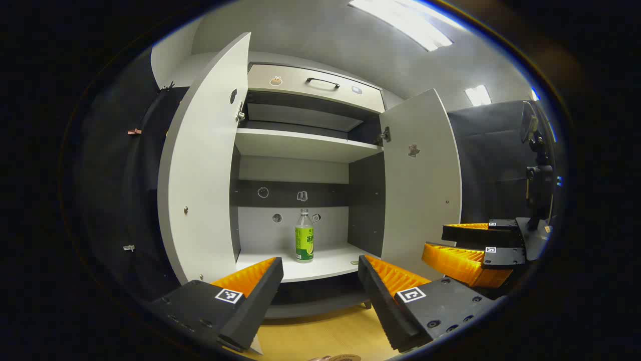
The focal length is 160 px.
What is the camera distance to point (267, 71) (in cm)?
39.3

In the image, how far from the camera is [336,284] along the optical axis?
607 millimetres

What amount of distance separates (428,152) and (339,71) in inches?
63.96

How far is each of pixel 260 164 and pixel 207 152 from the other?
1.442ft

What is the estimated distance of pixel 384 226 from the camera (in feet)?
1.629

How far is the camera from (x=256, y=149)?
1.721 feet

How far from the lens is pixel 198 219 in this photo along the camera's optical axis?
162mm

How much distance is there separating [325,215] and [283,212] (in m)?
0.187

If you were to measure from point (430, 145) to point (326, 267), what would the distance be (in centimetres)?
52.7

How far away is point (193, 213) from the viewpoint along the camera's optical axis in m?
0.150

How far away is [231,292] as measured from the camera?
0.224ft

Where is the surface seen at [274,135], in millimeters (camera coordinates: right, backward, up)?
(-126, -409, 148)

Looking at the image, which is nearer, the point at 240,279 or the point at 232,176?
the point at 240,279

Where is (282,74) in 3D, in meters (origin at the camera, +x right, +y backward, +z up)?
(-0.127, -0.410, 0.414)

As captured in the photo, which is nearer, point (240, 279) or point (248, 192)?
point (240, 279)

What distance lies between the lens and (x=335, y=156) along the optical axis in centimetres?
64.2

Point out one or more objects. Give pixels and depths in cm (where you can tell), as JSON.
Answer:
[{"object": "stand", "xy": [538, 176]}, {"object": "green label", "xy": [304, 237], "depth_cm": 50.3}]

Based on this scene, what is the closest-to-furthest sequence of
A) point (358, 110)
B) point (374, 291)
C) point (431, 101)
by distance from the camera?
1. point (374, 291)
2. point (431, 101)
3. point (358, 110)
